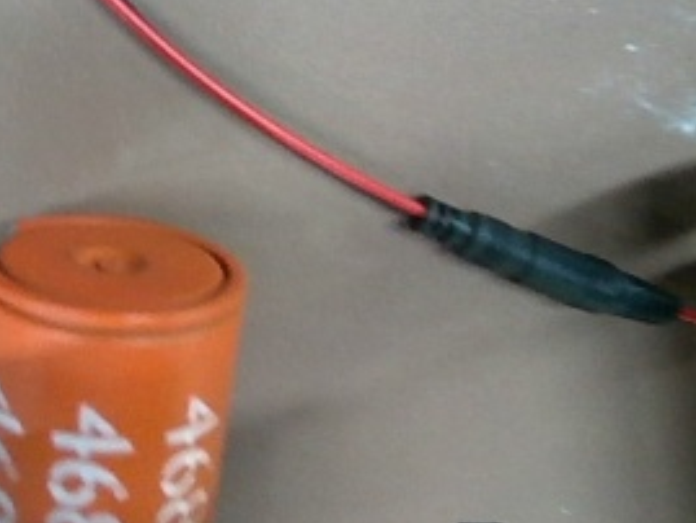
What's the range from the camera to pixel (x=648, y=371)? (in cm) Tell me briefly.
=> Depth: 22.6 cm.
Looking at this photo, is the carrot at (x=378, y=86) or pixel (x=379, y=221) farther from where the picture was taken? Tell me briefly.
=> I don't see any carrot in this image.
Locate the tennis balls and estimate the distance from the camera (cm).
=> I can't find the tennis balls in this picture.
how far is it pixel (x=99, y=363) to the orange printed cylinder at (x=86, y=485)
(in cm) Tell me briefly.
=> 2.0 cm or so.
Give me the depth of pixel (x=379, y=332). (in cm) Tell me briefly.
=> I'd estimate 20.6 cm.
